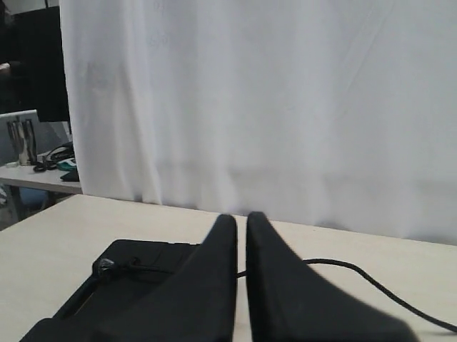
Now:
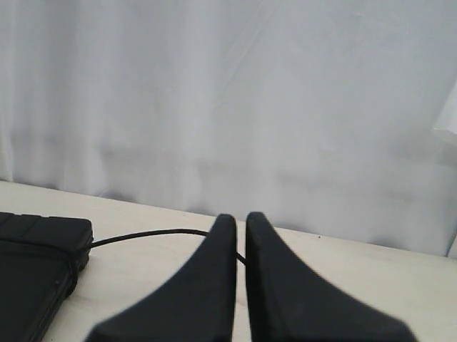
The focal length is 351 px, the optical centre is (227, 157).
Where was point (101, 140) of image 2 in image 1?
[228, 163]
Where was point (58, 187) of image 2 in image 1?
[197, 207]
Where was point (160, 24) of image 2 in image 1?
[271, 47]
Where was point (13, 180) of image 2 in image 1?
[162, 203]
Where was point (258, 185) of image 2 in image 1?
[393, 196]
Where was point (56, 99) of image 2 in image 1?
[187, 131]
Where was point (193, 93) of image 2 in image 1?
[311, 108]
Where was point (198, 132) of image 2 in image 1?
[320, 146]
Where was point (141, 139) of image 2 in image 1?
[263, 158]
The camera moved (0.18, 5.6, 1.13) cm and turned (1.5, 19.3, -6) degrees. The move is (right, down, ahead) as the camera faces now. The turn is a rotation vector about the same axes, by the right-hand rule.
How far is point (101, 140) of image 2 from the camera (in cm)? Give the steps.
Match in image 1: (228, 163)
Lens distortion: small
With the camera's turn undone = (228, 163) rotated by (-1.5, -19.3, 6) degrees = (104, 166)
Parallax in y = 166 - 140 = 26 px
Pixels from centre = 166 - 157 = 9 px
Depth = (focal length * move down - pixels from centre * move ahead) / parallax = (351 * 5.6 - 9 * 1.13) / 26 = (1965.6 - 10.17) / 26 = 1955.43 / 26 = 75.2 cm
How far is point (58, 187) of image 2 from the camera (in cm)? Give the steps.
Match in image 1: (197, 207)
Lens distortion: small
With the camera's turn undone = (197, 207) rotated by (-1.5, -19.3, 6) degrees = (63, 211)
Parallax in y = 211 - 187 = 24 px
Pixels from centre = 211 - 157 = 54 px
Depth = (focal length * move down - pixels from centre * move ahead) / parallax = (351 * 5.6 - 54 * 1.13) / 24 = (1965.6 - 61.02) / 24 = 1904.58 / 24 = 79.4 cm
